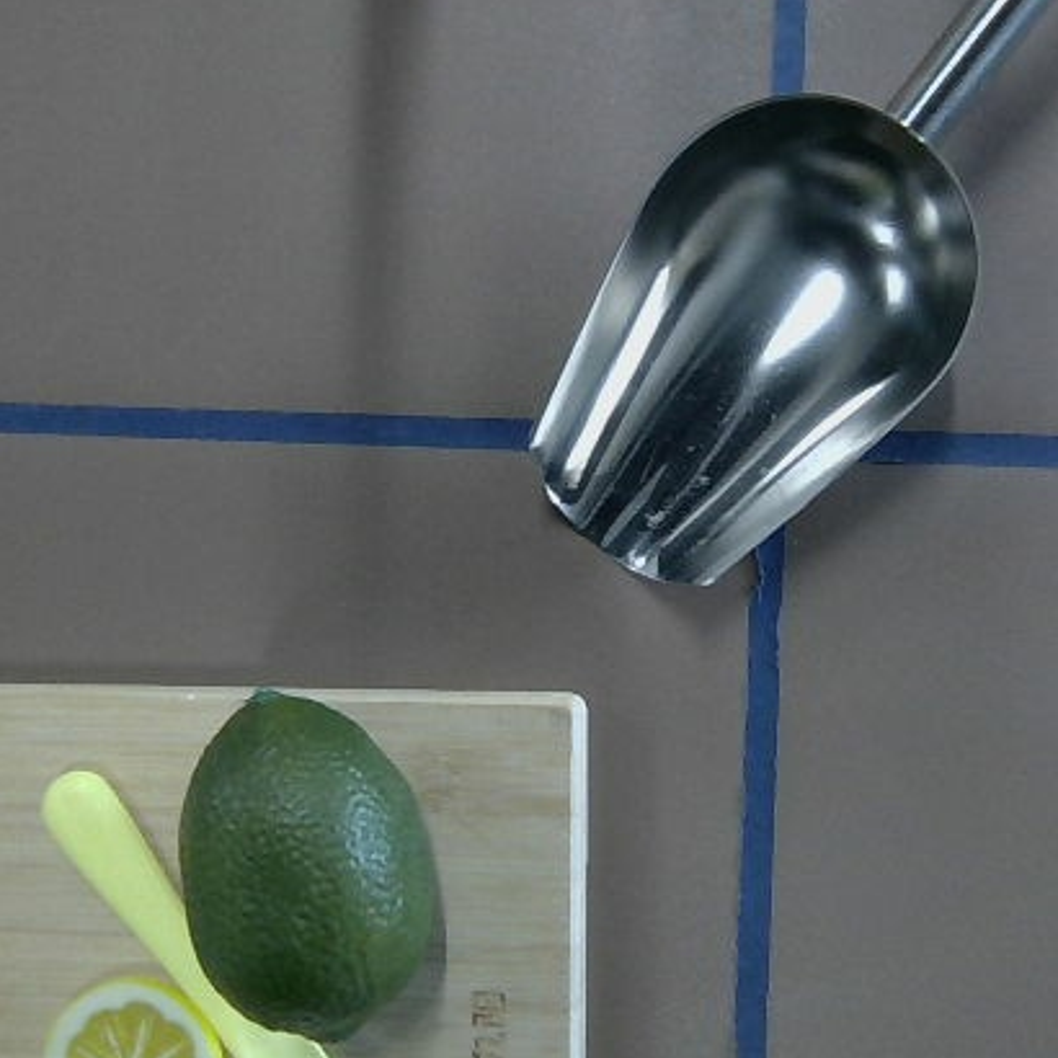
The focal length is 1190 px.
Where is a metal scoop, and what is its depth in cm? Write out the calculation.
Pixel: (788, 290)
Endpoints: (708, 129), (973, 278)
Size in pixels = √((973 − 708)² + (278 − 129)²) = 304 px
Real size ≈ 8.5 cm
Depth = focal length × real size ÷ size in pixels = 1190 × 8.5 ÷ 304 = 33.3 cm
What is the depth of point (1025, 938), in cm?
35.7
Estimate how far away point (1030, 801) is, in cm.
35.9
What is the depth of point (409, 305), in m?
0.386
